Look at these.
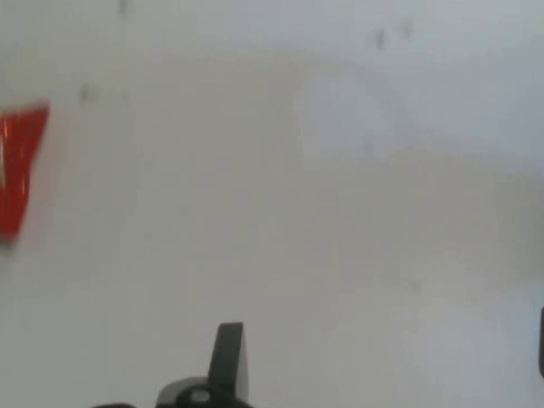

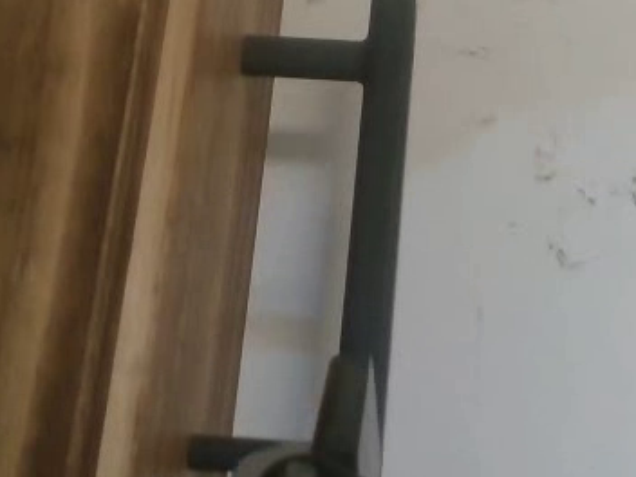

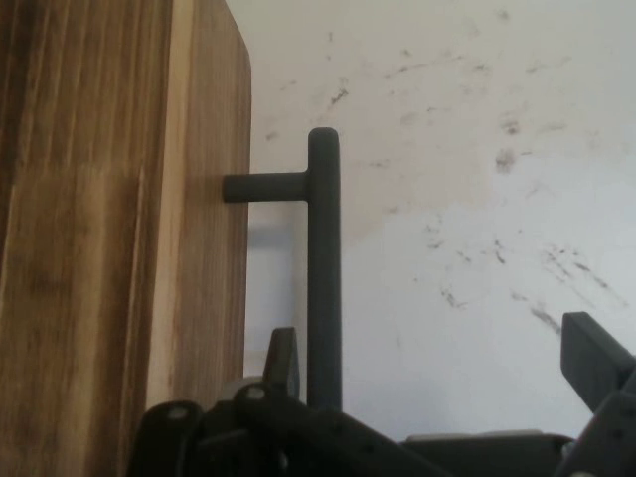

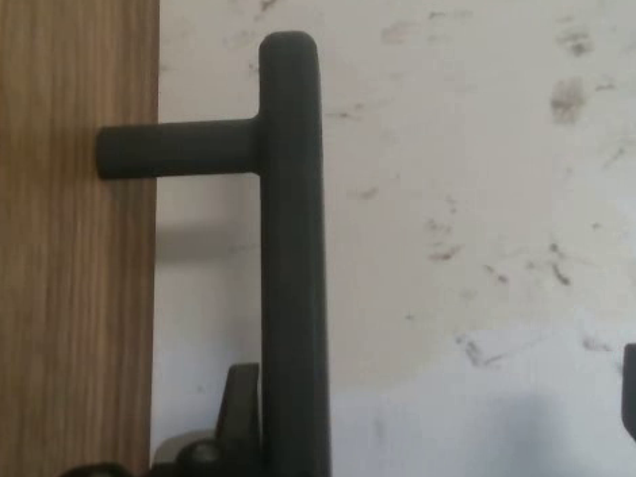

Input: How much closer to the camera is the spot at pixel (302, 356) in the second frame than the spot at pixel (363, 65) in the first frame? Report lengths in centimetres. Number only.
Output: 5.9
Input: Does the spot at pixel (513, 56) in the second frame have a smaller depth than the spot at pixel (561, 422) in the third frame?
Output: No
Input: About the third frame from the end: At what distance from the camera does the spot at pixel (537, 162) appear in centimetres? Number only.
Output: 40.2
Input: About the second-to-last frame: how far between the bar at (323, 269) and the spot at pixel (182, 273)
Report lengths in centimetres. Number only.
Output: 6.9
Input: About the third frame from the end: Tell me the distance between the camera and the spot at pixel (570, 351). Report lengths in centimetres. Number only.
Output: 38.3
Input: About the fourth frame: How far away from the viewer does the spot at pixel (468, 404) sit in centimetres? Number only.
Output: 24.4
